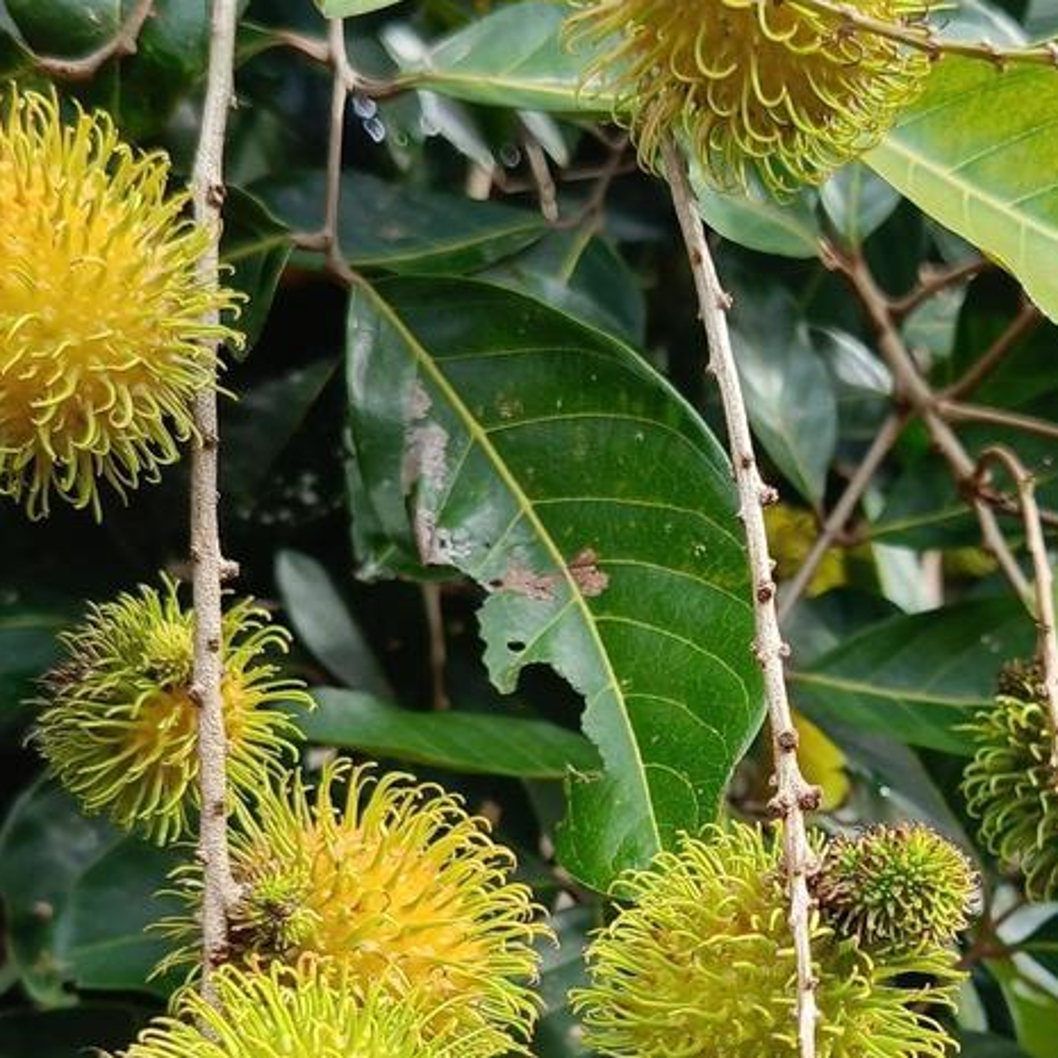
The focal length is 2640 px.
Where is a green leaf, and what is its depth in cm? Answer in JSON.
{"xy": [569, 535], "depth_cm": 43.0}
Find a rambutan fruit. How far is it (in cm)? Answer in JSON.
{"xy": [14, 294], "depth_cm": 34.9}
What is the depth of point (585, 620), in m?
0.418
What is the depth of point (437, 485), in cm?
44.1
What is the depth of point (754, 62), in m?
0.360
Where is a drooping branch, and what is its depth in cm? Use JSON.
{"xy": [774, 697], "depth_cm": 34.1}
